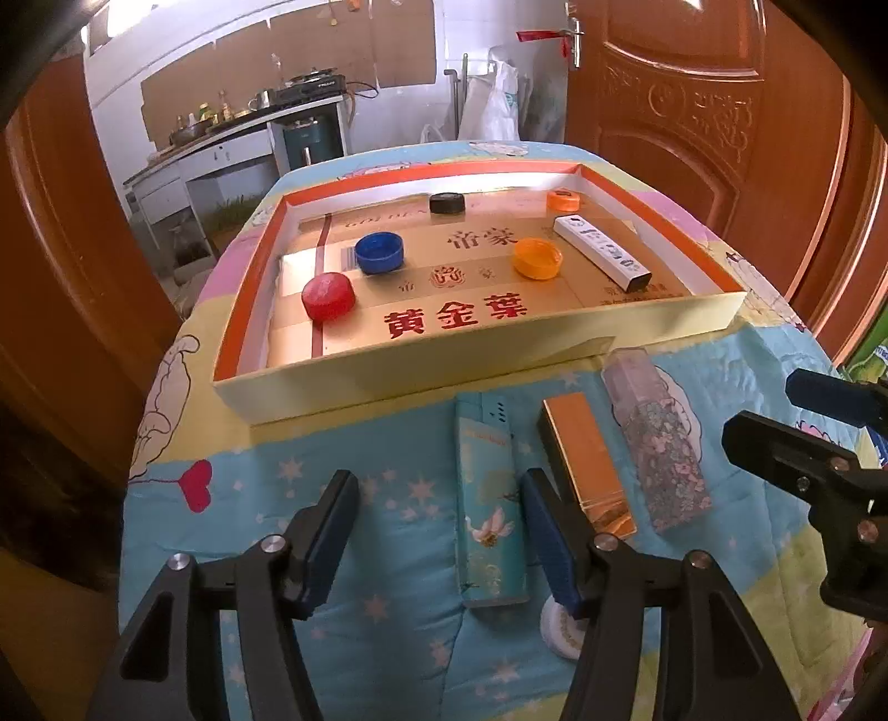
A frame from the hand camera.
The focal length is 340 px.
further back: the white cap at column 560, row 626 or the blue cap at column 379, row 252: the blue cap
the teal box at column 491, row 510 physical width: 0.8 inches
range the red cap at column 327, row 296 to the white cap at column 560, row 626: 7.1 inches
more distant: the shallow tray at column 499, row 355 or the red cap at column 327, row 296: the red cap
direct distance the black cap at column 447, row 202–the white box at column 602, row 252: 5.0 inches
